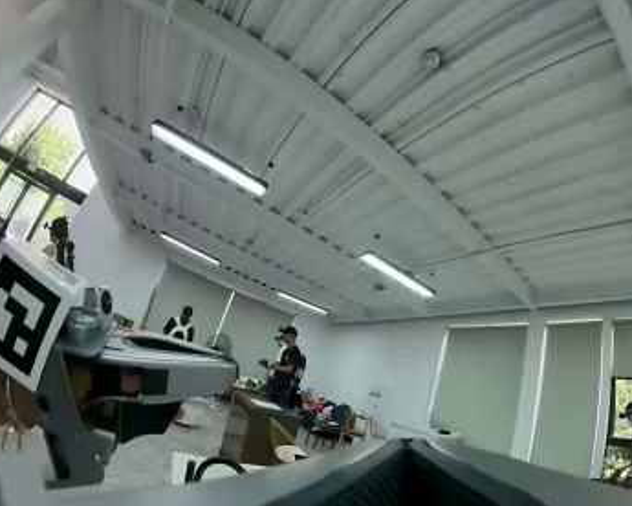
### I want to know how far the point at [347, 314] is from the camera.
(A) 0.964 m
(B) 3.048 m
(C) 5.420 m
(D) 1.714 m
C

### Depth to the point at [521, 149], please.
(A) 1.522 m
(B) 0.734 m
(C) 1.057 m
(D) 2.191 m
A

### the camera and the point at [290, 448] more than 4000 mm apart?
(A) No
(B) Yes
A

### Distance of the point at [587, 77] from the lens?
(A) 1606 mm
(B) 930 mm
B

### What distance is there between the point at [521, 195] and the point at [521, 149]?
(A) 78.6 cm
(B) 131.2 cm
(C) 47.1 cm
C

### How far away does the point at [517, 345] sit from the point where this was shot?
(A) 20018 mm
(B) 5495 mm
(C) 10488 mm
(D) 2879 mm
D

